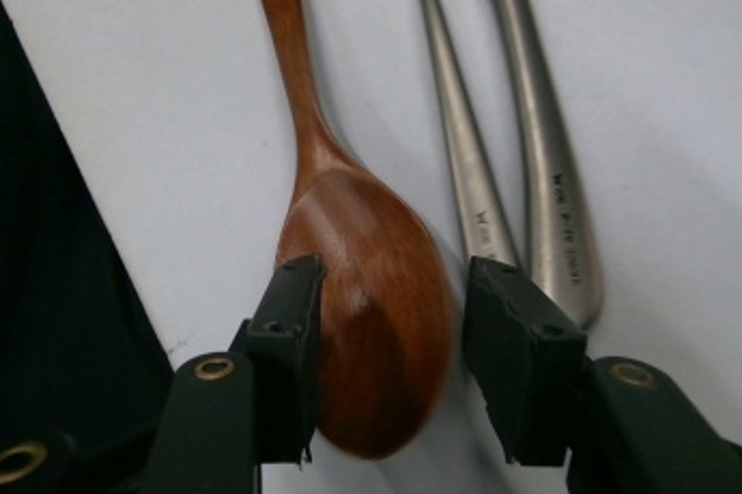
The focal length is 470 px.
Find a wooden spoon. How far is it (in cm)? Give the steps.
Location: (353, 224)
Opposite edges: (280, 239), (407, 207)
Span in the image = √((407 − 280)² + (239 − 207)²) = 131 px
Actual span ≈ 2.8 cm
Depth = focal length × actual span / span in the image = 470 × 2.8 / 131 = 10.0 cm
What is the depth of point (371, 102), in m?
0.136
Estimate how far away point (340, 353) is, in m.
0.091
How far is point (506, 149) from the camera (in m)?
0.125
